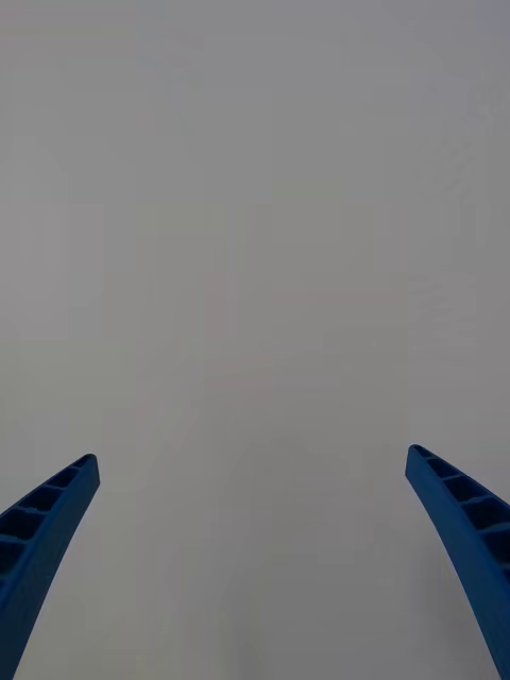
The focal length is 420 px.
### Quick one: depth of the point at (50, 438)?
Around 28.9 centimeters.

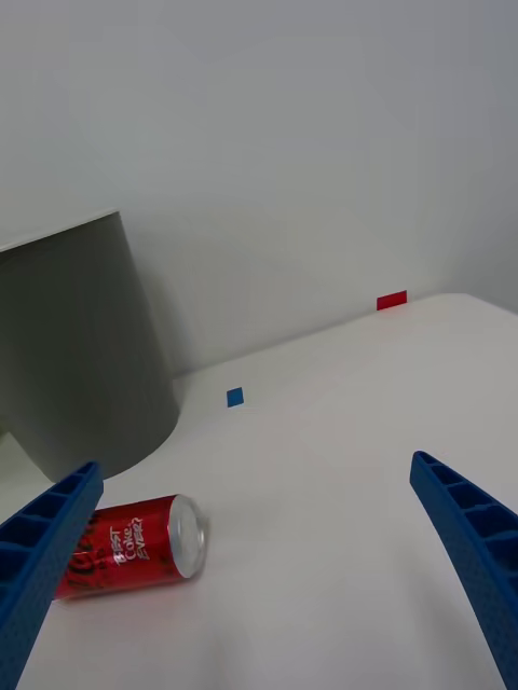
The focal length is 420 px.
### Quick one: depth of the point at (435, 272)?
Around 57.9 centimeters.

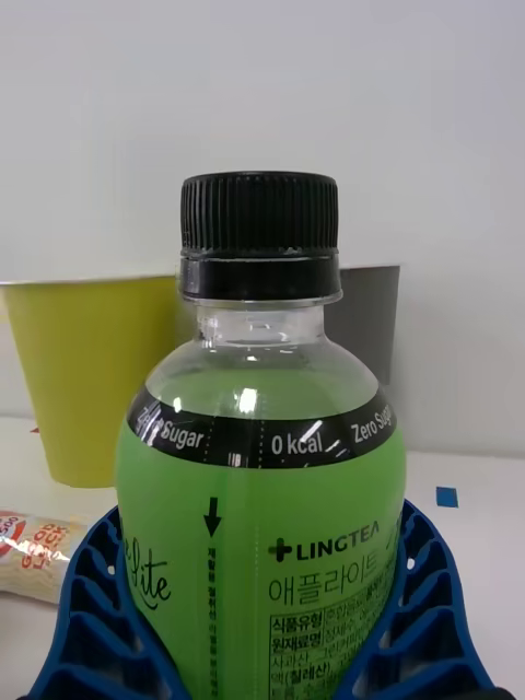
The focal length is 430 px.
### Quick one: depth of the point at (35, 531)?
Around 30.8 centimeters.

